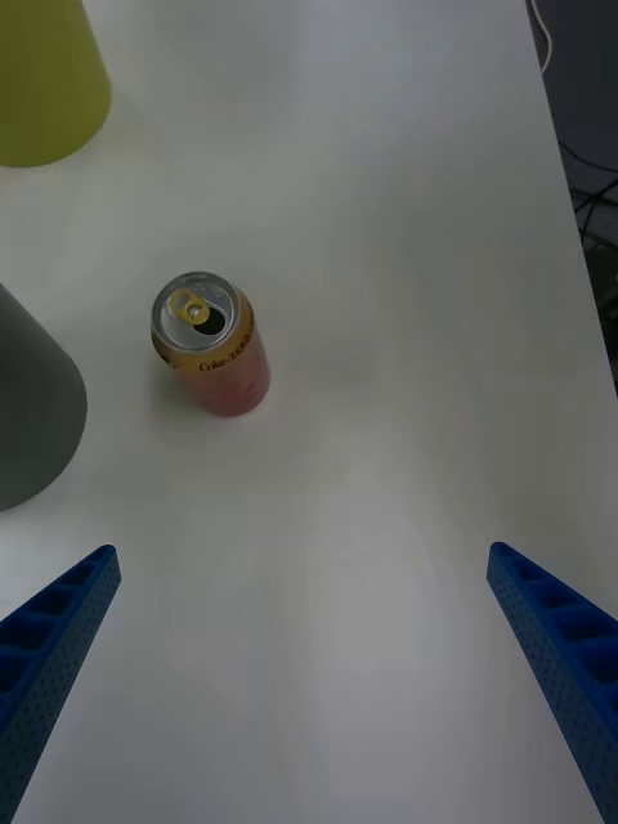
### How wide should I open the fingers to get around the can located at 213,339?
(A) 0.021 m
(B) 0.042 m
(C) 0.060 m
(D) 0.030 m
C

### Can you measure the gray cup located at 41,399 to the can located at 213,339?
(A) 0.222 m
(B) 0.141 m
B

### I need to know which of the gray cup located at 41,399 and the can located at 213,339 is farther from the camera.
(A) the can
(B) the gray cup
B

